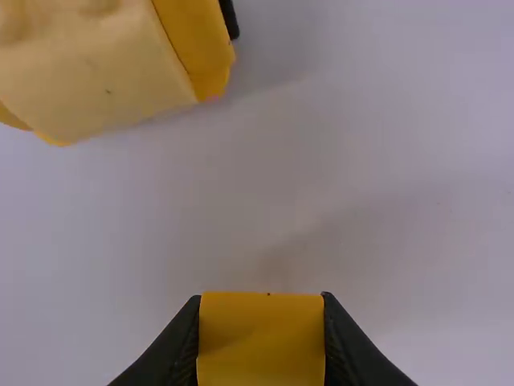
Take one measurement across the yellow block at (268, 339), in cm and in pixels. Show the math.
Actual size ~ 3.2 cm
Edges: (199, 339), (324, 339)
Size in pixels = 324 - 199 = 125 px
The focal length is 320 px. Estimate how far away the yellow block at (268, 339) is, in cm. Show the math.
Distance = focal length * actual size / size in pixels = 320 * 3.2 / 125 = 8.2 cm
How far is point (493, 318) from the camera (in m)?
0.134
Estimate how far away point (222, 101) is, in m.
0.094
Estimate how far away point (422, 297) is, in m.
0.127
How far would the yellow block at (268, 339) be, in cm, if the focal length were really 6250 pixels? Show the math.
Distance = focal length * actual size / size in pixels = 6250 * 3.2 / 125 = 160.0 cm
